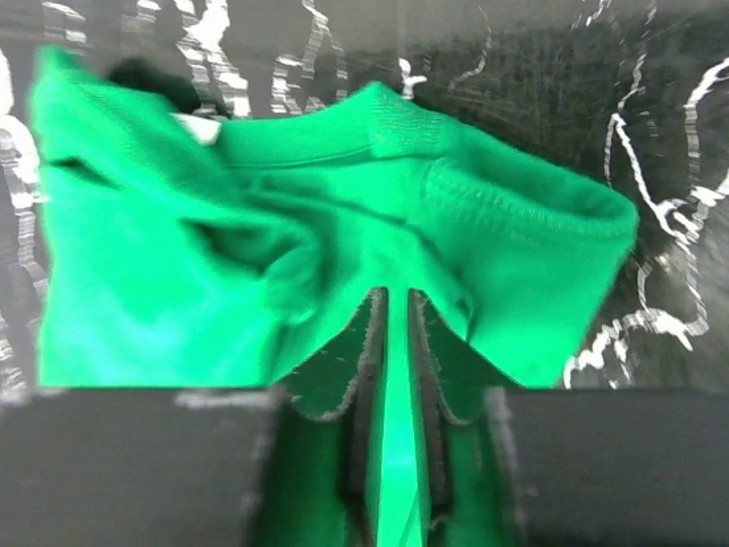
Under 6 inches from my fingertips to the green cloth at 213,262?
Yes
